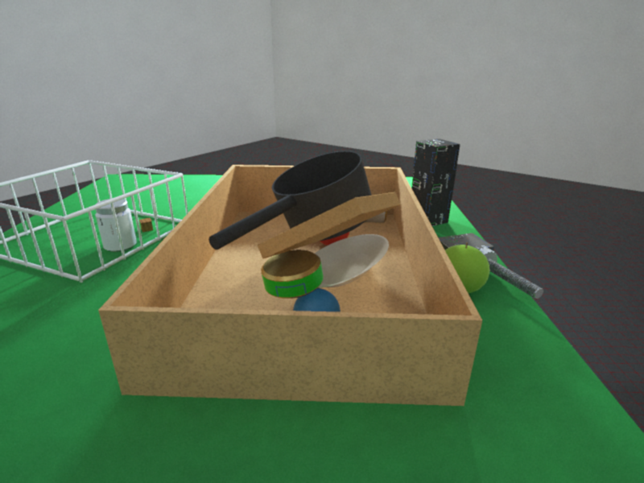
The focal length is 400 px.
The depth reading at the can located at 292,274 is 53.5 cm.
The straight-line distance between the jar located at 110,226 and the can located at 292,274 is 45.1 cm.
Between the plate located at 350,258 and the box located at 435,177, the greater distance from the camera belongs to the box.
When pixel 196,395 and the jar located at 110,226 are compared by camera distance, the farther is the jar located at 110,226.
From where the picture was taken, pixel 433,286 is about 58.5 cm away.
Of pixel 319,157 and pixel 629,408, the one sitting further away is pixel 629,408.
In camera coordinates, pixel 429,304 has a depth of 60.6 cm.
